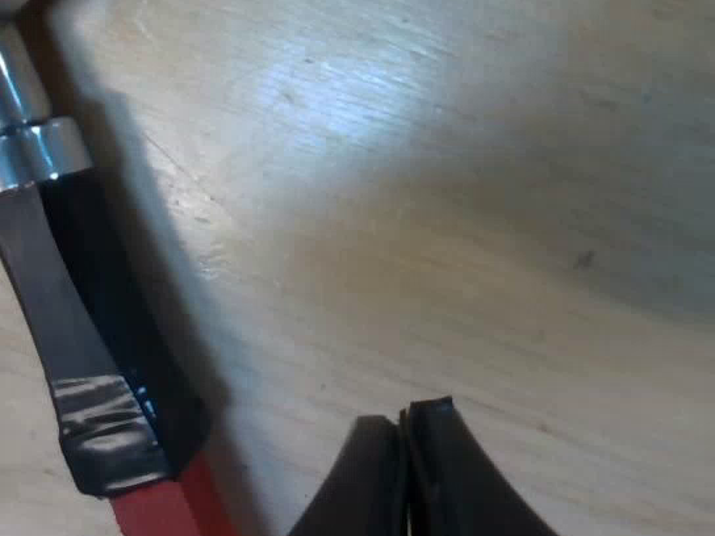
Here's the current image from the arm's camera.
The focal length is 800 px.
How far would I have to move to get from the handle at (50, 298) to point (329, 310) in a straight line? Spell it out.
Six centimetres
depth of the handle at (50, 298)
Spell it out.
Seventeen centimetres
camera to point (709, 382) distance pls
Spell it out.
Nineteen centimetres
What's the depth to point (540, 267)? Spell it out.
Eighteen centimetres
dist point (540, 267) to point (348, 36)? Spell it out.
Seven centimetres
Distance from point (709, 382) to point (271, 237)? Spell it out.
Eleven centimetres
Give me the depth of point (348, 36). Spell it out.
Seventeen centimetres
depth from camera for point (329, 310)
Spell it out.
Nineteen centimetres
